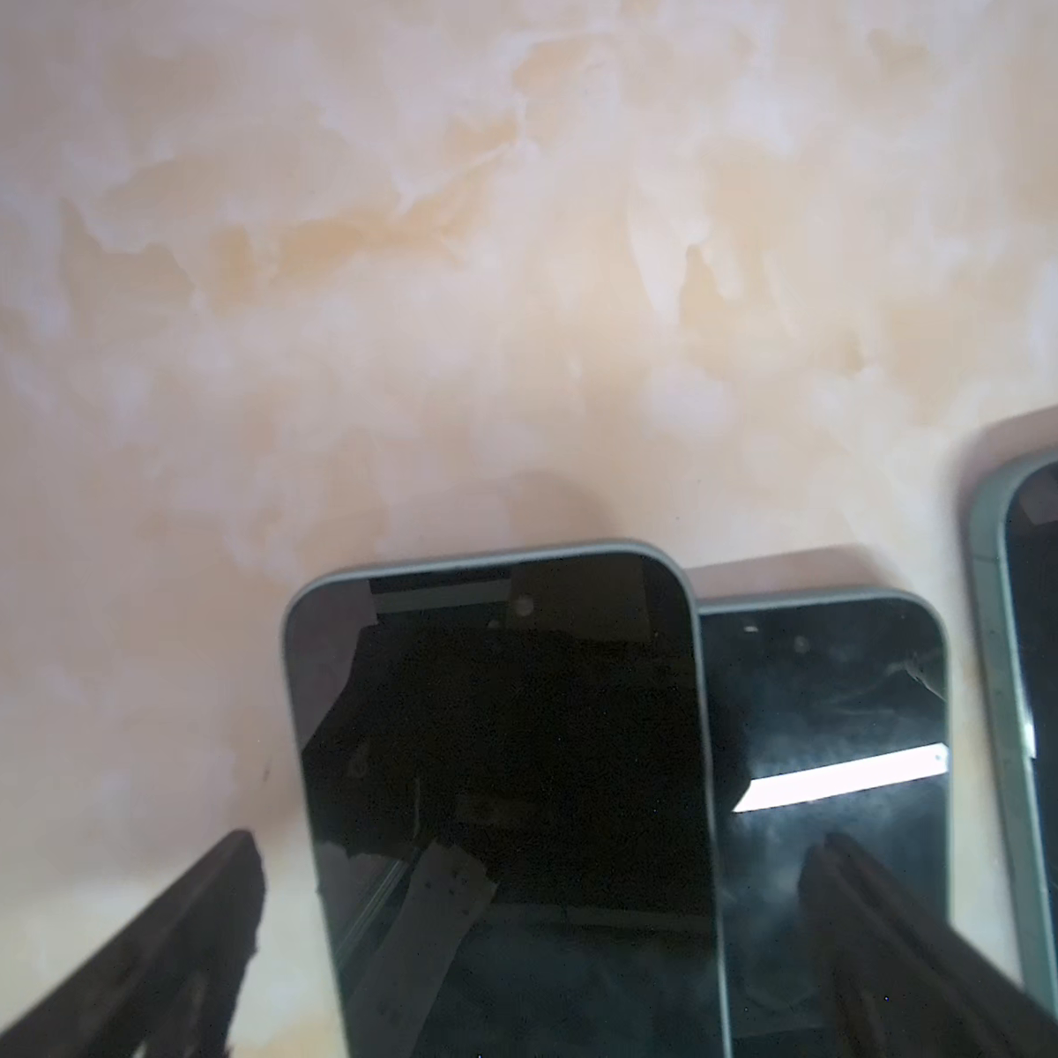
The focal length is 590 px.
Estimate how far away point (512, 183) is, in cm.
10.8
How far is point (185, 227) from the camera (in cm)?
10.4
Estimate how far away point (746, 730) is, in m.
0.112
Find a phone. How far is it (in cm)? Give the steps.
Position in the image: (497, 703)
Edges: (311, 834), (712, 794)
Size in the image = √((712 − 311)² + (834 − 794)²) = 403 px
Real size ≈ 7.5 cm
Distance from the camera = focal length × real size / size in the image = 590 × 7.5 / 403 = 11.0 cm
